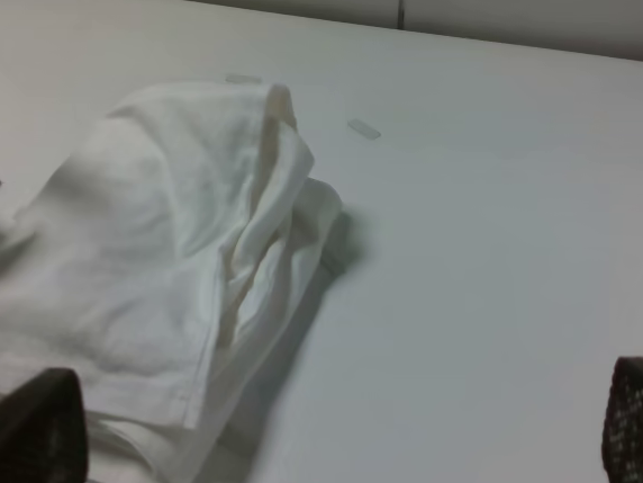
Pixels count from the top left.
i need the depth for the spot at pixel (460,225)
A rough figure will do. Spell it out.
Four hundred ninety millimetres

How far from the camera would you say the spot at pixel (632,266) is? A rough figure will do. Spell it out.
Four hundred sixty-two millimetres

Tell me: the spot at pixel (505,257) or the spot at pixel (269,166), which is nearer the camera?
The spot at pixel (269,166)

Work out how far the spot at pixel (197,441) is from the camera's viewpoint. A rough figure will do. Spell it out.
Three hundred forty-four millimetres

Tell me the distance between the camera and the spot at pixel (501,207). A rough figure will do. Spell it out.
Five hundred two millimetres

